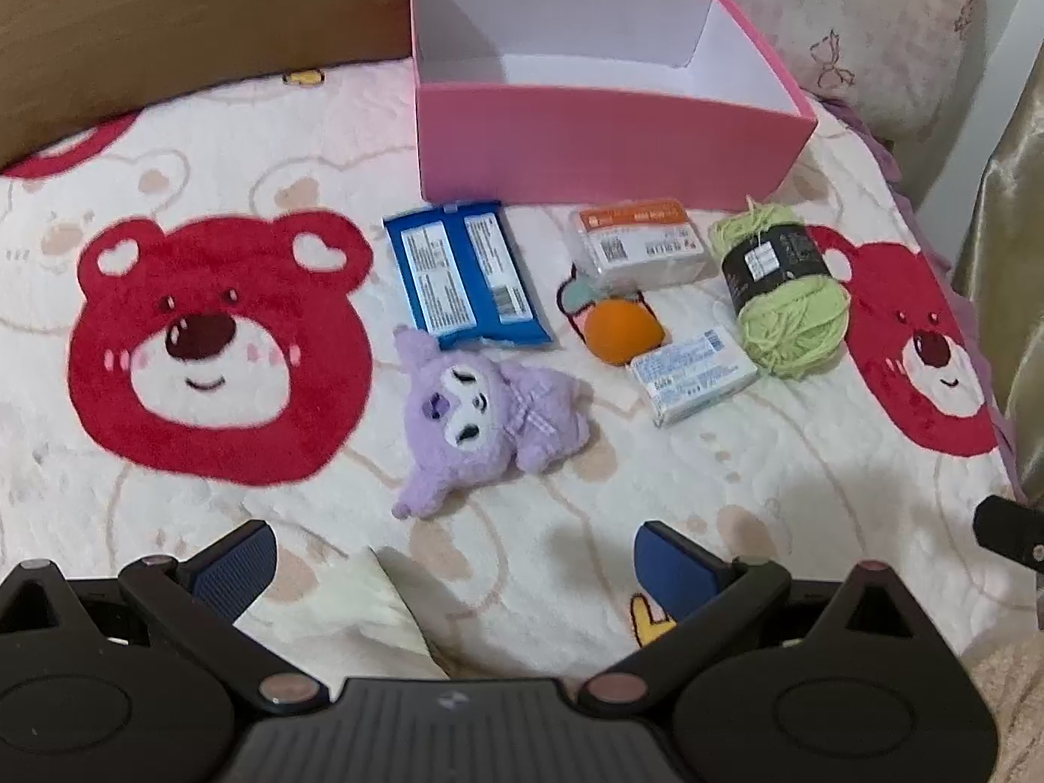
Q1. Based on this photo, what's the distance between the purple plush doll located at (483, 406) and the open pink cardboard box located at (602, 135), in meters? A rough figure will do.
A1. 0.19 meters

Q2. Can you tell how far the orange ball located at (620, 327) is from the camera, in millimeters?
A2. 325 millimeters

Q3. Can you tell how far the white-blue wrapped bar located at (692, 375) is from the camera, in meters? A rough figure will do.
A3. 0.32 meters

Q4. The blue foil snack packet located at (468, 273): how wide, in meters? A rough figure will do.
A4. 0.08 meters

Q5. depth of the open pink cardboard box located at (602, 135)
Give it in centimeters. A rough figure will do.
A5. 32 centimeters

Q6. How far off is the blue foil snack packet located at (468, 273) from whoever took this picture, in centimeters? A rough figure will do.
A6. 35 centimeters

